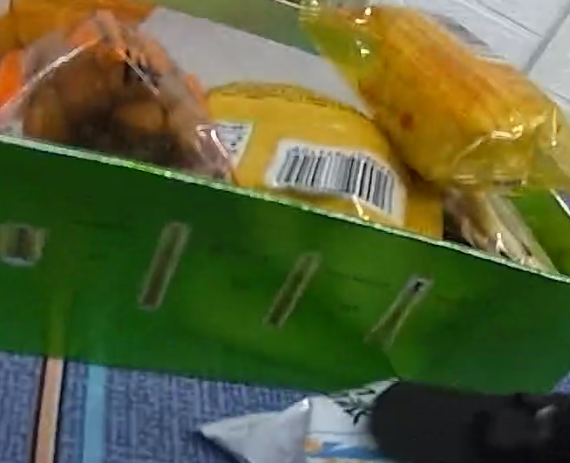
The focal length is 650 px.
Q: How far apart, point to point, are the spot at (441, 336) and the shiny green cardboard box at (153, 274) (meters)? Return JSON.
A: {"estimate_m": 0.096}
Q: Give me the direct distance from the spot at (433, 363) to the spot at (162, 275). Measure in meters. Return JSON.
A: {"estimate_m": 0.100}
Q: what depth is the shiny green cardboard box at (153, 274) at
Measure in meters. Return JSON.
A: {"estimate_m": 0.169}
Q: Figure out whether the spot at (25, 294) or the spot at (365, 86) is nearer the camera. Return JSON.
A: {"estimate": "spot at (25, 294)"}
